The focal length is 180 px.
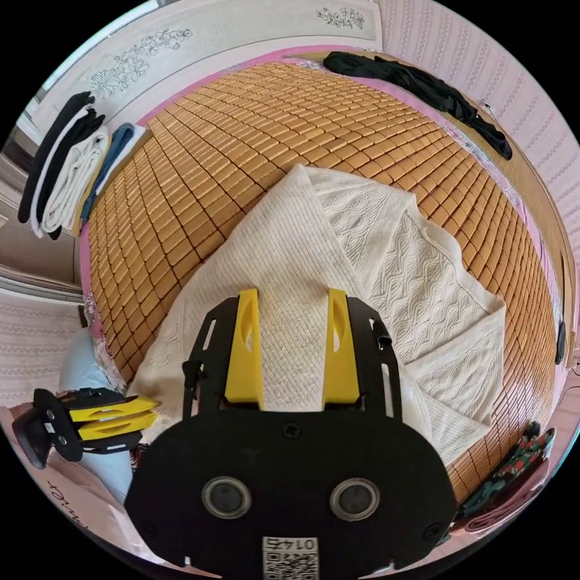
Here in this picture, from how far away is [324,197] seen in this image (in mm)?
195

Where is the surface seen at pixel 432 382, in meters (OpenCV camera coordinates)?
(0.177, 0.115, 0.162)

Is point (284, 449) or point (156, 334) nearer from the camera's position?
point (284, 449)

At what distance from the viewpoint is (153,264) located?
218 mm

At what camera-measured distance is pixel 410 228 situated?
0.19 m

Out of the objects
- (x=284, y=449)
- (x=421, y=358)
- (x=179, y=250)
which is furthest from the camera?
(x=179, y=250)

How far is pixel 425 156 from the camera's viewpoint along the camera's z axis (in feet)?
0.71

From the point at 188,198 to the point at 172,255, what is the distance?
96mm

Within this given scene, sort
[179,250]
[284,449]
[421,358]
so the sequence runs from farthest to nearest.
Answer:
[179,250] > [421,358] > [284,449]

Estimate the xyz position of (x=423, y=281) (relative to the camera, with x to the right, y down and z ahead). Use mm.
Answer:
(163, -11, 184)

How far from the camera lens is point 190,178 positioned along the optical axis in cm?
24.3

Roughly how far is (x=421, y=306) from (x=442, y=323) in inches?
1.62

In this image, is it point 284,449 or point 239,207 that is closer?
point 284,449

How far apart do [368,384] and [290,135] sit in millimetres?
348

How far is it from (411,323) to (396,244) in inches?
3.74

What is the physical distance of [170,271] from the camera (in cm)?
21.2

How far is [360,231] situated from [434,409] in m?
0.24

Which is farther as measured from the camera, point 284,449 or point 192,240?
point 192,240

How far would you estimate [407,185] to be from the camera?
0.21 metres

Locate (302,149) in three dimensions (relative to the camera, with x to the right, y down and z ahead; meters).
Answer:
(0.019, -0.219, 0.230)

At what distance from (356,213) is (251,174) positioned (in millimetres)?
160

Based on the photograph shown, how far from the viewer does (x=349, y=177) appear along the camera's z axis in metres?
0.20

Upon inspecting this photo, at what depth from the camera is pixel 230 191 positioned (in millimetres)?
226
